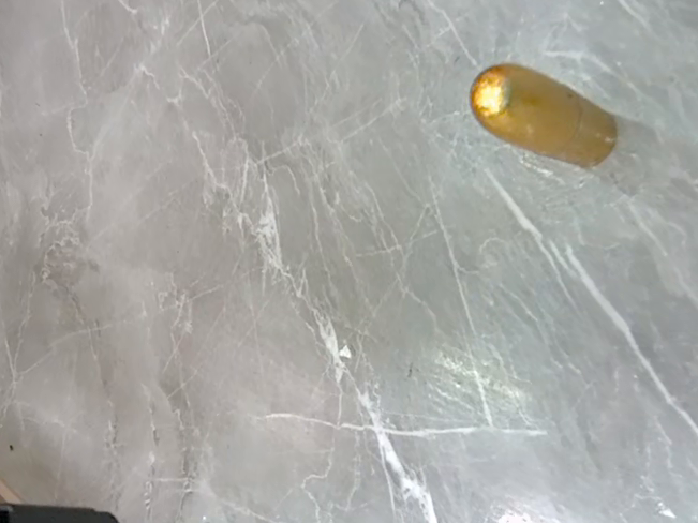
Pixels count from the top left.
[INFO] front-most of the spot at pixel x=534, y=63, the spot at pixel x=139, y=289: The spot at pixel x=534, y=63
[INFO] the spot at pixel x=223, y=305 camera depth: 0.36 m
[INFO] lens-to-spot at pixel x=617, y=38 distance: 0.24 m
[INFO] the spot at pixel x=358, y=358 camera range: 0.30 m
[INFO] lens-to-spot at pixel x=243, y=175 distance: 0.35 m
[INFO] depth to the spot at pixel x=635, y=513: 0.23 m
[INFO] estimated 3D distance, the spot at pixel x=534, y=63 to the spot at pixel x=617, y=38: 0.03 m
